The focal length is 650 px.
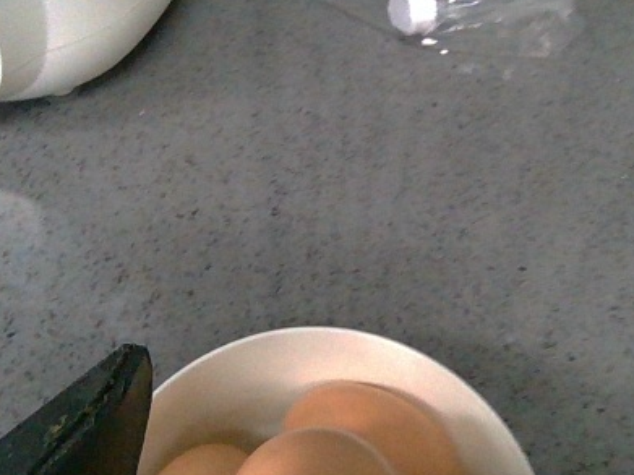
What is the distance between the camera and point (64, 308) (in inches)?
9.99

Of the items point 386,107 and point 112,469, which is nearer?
point 112,469

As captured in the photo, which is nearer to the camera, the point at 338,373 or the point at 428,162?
the point at 338,373

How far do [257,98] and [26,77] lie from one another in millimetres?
109

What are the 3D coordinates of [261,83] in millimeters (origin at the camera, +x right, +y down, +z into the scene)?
(-29, -82, 344)

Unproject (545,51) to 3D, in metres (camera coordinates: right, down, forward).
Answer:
(0.132, -0.108, 0.364)

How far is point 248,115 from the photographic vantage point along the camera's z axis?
0.328 m

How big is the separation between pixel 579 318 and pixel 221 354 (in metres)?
0.147

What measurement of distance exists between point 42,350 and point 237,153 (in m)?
0.124

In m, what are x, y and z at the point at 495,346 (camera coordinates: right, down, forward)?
(0.068, 0.042, 0.245)

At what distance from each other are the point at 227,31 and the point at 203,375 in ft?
0.806

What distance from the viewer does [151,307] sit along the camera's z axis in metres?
0.254

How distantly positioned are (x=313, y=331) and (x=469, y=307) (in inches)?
3.47

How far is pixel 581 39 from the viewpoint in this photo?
0.379 m

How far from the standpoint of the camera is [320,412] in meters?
0.185

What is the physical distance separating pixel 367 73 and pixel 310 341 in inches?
7.93

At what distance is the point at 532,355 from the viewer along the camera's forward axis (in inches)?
9.56

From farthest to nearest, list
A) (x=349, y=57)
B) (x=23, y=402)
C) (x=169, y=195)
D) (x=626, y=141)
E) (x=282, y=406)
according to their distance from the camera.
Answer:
1. (x=349, y=57)
2. (x=626, y=141)
3. (x=169, y=195)
4. (x=23, y=402)
5. (x=282, y=406)

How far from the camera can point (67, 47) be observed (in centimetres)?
28.7

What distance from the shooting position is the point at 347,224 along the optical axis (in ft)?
0.928

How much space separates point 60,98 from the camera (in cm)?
33.4

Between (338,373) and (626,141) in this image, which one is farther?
(626,141)

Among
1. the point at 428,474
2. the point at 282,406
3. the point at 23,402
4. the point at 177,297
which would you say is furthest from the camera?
the point at 177,297
